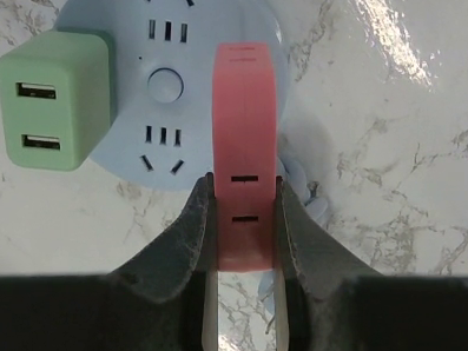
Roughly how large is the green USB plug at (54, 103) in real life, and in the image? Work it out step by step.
Actual span ≈ 5.1 cm
Opposite edges: (52, 31), (56, 170)
Apparent span = √((56 - 52)² + (170 - 31)²) = 139 px
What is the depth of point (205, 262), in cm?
8.4
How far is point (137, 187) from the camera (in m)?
0.245
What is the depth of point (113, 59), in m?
0.184
